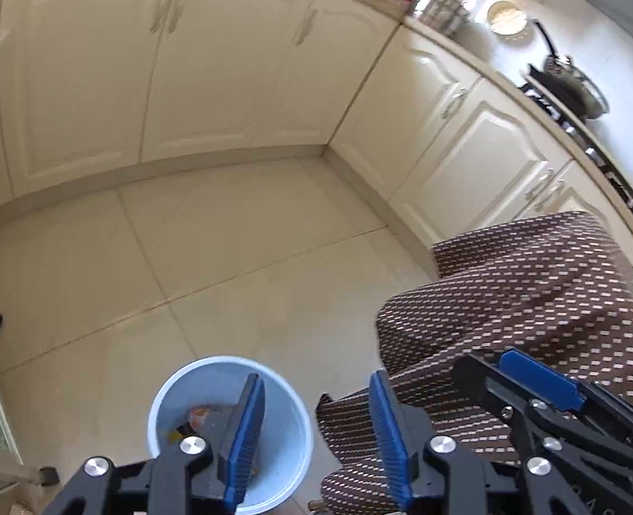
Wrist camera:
1. camera-to-spot at pixel (321, 144) minus camera-to-spot at pixel (153, 211)?
A) 52 centimetres
B) 196 centimetres
C) 102 centimetres
A
2. The spot at pixel (481, 333) vs the spot at pixel (296, 164): is the first one farther from the camera?
A) No
B) Yes
A
3. Tell me the distance between the camera and the spot at pixel (303, 467).
A) 82 centimetres
B) 41 centimetres
C) 58 centimetres
B
4. Depth to the spot at pixel (580, 330), please.
A) 14 centimetres
B) 21 centimetres
B
5. Is the spot at pixel (377, 270) at less than 60 centimetres from the camera?
A) Yes
B) No
B
6. What's the distance between the spot at pixel (321, 144) and the spot at pixel (296, 164)?
A) 16 centimetres
B) 30 centimetres
A
7. Could you tell me how far apart the spot at pixel (153, 211) and the spot at pixel (377, 270) really are?
A) 80 centimetres
B) 29 centimetres
C) 18 centimetres
D) 48 centimetres
A
